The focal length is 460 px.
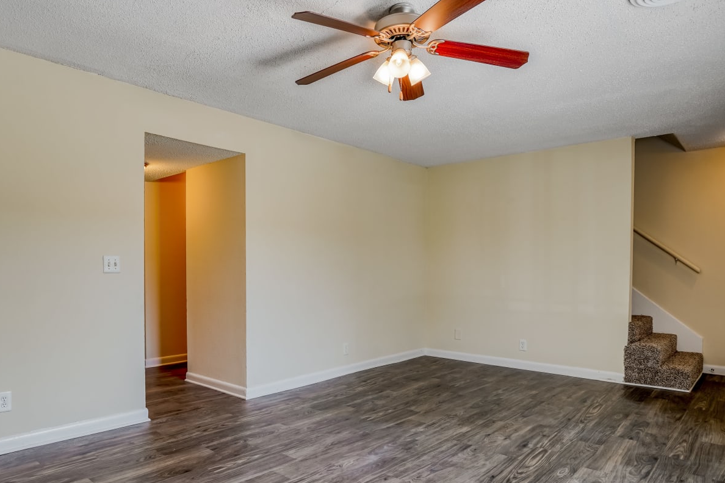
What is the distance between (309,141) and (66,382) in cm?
293

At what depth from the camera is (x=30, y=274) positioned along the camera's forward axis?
2.75m

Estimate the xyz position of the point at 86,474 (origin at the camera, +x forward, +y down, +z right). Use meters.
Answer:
(2.37, 1.27, -1.50)

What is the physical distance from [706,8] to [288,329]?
11.8 ft

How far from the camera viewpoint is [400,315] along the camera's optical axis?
566 centimetres

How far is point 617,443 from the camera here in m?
3.05

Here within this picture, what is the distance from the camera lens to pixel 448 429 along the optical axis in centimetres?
323

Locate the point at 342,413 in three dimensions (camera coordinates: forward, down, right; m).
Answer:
(3.54, 1.34, -0.16)

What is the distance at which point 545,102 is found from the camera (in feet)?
12.3

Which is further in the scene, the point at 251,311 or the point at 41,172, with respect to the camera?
the point at 251,311

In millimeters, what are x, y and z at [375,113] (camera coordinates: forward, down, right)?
(3961, -1067, 99)

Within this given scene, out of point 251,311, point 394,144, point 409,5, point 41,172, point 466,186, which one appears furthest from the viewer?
point 466,186

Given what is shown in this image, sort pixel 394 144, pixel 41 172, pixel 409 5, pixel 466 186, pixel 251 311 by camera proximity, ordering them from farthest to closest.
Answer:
pixel 466 186
pixel 394 144
pixel 251 311
pixel 41 172
pixel 409 5

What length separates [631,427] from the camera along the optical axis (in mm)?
3340

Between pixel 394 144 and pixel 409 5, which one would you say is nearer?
pixel 409 5

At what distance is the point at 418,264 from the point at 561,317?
5.77 ft

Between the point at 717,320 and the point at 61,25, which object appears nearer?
the point at 61,25

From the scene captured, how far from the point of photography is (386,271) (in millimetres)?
5484

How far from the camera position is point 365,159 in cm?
526

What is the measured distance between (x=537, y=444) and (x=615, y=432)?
26.5 inches

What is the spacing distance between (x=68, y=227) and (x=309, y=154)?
2303mm

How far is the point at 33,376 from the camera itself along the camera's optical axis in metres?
2.72

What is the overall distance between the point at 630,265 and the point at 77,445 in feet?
16.1
